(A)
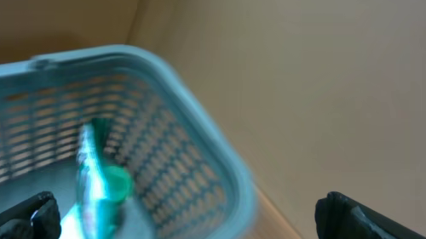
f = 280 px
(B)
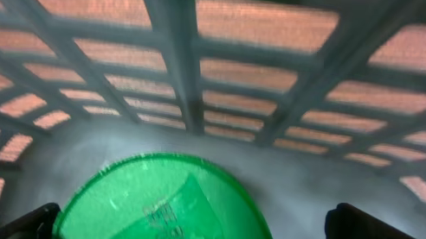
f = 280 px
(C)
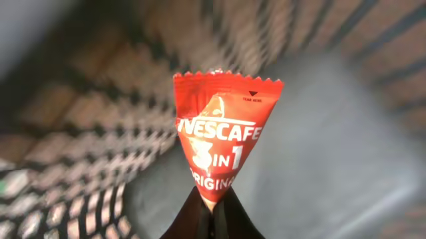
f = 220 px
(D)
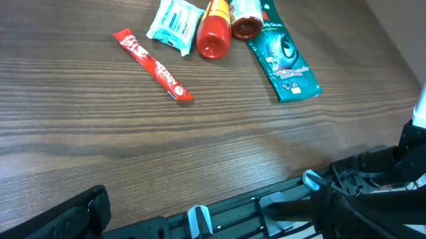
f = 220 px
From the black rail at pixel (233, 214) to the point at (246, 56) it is 304 mm.
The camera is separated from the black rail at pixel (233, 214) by 289 mm.
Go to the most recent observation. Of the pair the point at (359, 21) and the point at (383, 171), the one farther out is the point at (359, 21).
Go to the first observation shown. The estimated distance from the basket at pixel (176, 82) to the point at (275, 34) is 275 mm.
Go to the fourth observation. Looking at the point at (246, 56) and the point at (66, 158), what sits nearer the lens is the point at (66, 158).
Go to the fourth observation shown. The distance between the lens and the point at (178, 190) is 288 mm.
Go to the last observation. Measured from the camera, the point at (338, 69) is 562 mm away.
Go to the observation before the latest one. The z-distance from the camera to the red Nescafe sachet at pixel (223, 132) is 70 mm.
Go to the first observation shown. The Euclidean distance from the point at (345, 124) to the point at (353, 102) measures 49 mm.
